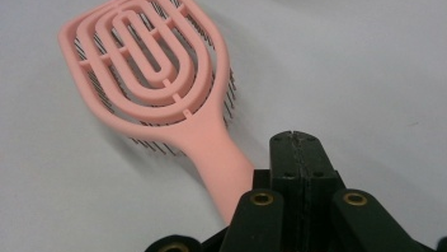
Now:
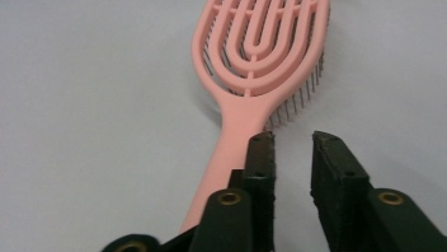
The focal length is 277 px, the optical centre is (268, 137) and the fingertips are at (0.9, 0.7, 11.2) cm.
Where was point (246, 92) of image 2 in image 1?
[186, 113]
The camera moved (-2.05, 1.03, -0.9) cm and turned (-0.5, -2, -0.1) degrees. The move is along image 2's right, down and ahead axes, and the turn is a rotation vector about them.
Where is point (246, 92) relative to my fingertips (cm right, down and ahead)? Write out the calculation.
In image 1: (186, 113)
Lens distortion: small
Without the rotation = (186, 113) rotated by (0.5, 2, 0.1) degrees = (196, 111)
Parallax in x = 196 - 246 = -50 px
Pixels from centre = 196 - 268 = -72 px
Depth = (focal length * move right - pixels from centre * move ahead) / parallax = (277 * (-2.05) - (-72) * (-0.9)) / (-50) = (-567.85 - 64.8) / (-50) = -632.65 / (-50) = 12.7 cm
Right of the camera = (x - centre x) * depth / focal length = (246 - 268) * 12.7 / 277 = -1.0 cm
Down from the camera = (y - centre y) * depth / focal length = (92 - 137) * 12.7 / 277 = -2.1 cm
Offset = (right, down, depth) - fingertips = (-1.0, -2.1, 12.7) - (0.9, 0.7, 11.2) = (-1.9, -2.8, 1.5) cm
Would closing now pinch that exact spot? no
